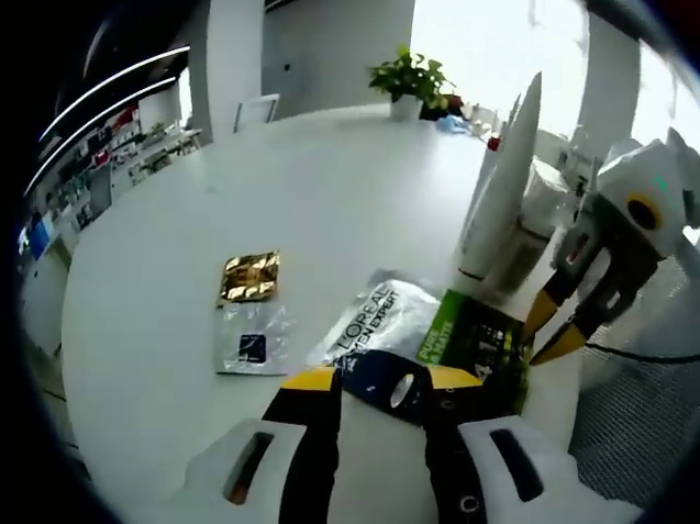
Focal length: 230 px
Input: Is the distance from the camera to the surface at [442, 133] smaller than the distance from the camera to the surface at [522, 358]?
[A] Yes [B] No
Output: B
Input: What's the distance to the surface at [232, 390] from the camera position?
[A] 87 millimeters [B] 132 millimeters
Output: B
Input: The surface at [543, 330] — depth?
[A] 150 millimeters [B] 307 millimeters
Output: A
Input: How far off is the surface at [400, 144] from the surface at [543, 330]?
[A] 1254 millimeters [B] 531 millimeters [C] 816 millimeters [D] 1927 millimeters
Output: B
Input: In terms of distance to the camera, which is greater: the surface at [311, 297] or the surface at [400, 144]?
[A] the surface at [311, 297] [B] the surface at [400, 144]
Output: B
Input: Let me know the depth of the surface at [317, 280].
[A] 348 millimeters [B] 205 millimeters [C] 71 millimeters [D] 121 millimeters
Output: B
